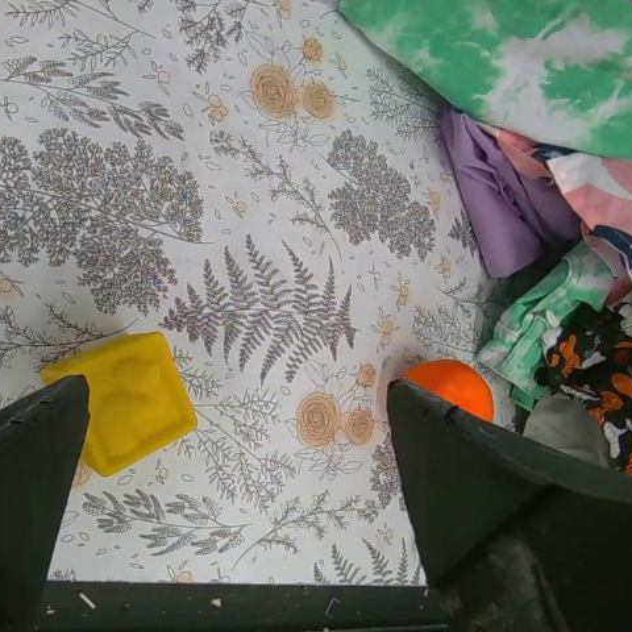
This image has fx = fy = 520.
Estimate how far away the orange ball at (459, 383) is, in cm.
37.8
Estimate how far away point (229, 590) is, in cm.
32.8
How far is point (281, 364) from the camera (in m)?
0.355
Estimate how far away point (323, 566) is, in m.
0.363
